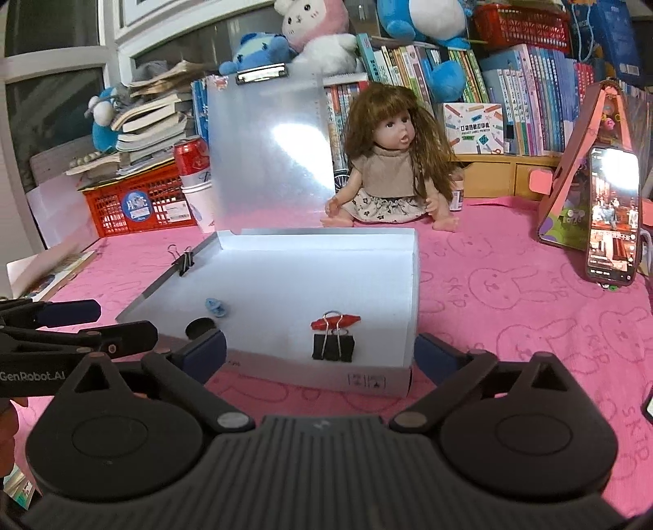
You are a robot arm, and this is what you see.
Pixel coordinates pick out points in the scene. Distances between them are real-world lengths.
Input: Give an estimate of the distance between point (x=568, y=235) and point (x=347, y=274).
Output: 0.325 metres
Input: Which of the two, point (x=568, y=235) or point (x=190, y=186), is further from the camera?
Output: The more distant is point (x=190, y=186).
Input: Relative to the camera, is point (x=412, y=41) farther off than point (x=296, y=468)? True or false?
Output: true
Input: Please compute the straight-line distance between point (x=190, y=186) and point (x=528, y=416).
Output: Best guess: 0.567 metres.
